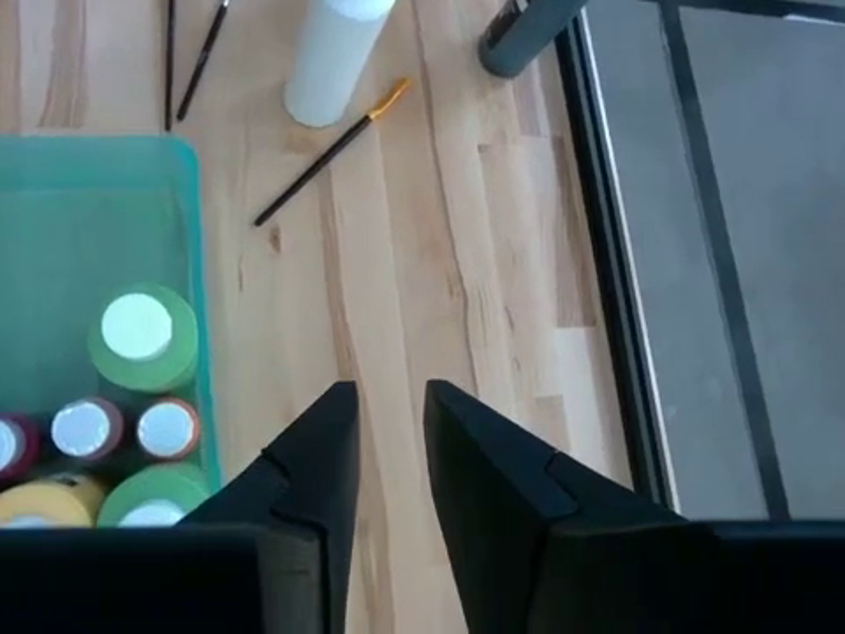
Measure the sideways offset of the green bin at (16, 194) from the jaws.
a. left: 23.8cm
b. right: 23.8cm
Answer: a
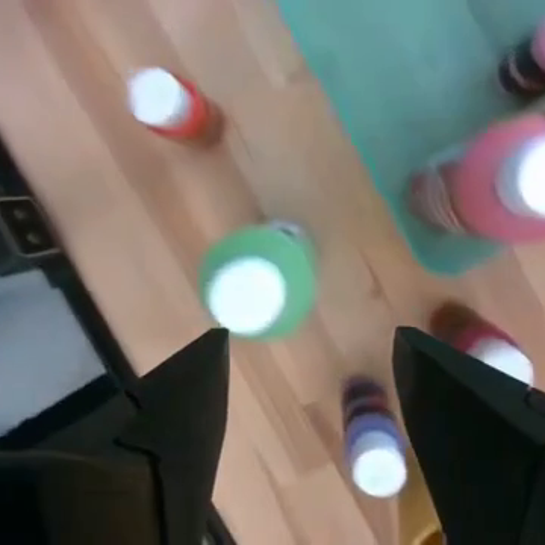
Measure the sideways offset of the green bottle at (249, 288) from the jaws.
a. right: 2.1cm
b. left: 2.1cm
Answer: b
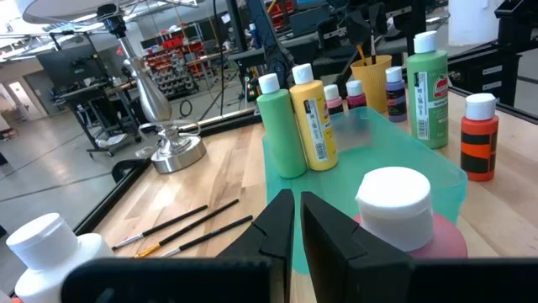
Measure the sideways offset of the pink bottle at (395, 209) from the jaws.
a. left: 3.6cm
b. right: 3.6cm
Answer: b
